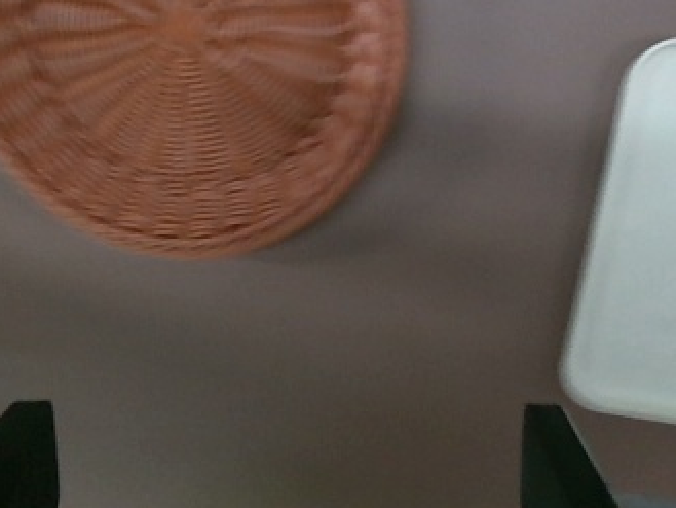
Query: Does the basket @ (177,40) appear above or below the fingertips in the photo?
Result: above
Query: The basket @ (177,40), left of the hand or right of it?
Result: left
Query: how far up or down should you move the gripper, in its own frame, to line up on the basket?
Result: 69 mm up
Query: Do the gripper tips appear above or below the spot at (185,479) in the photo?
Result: above
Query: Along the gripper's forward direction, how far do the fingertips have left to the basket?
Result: approximately 384 mm
